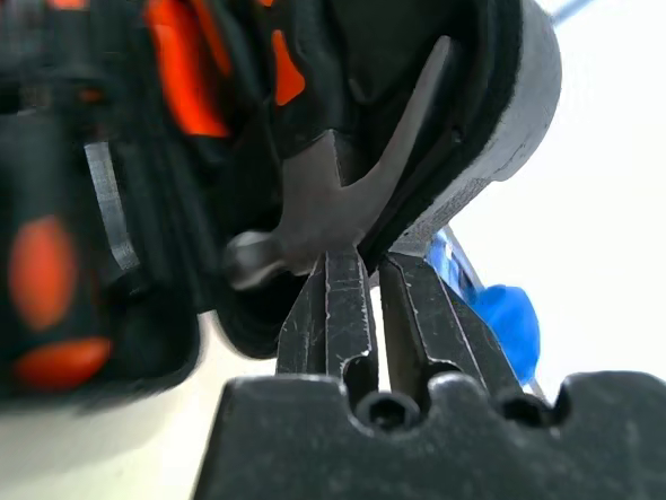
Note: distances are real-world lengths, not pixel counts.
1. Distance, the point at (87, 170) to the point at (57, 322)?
6.0 cm.
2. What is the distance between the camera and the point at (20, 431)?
12.7 cm.
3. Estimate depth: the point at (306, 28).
12.3 cm.
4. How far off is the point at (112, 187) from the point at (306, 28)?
9.7 cm.
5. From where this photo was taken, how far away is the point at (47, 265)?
13.7 cm.
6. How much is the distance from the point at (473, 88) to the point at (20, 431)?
15.1 cm.
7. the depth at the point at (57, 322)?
13.3 cm.
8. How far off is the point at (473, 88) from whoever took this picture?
9.2 cm.
